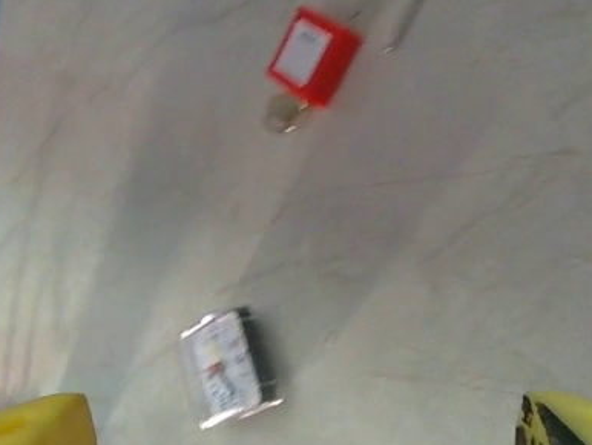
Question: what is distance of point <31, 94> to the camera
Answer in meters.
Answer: 0.59

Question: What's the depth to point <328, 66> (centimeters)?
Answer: 33

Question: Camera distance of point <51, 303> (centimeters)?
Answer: 54

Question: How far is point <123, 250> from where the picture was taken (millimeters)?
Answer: 470

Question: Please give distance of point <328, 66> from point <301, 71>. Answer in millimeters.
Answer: 16

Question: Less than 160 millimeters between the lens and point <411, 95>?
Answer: no

